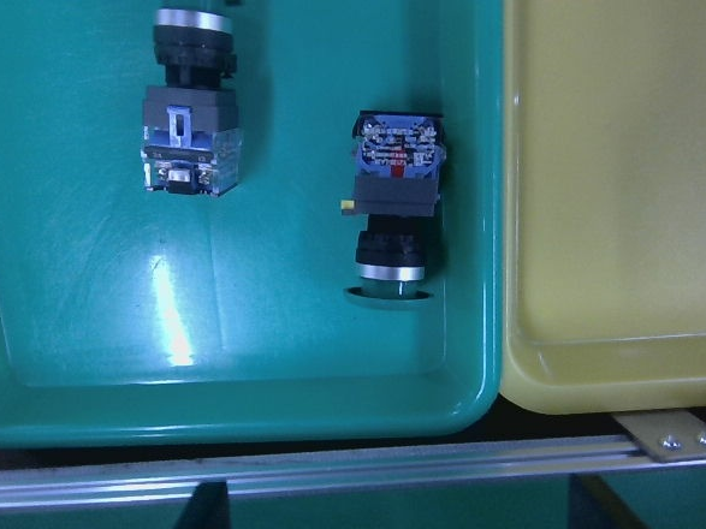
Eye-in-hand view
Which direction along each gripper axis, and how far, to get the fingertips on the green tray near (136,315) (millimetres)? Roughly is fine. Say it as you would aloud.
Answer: Left one hundred fourteen millimetres, up thirty-four millimetres, forward one hundred six millimetres.
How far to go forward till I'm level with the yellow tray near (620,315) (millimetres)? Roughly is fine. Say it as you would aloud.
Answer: One hundred eleven millimetres.
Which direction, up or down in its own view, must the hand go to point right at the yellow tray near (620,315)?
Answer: Up.
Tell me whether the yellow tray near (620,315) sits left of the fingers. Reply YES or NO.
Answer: NO.
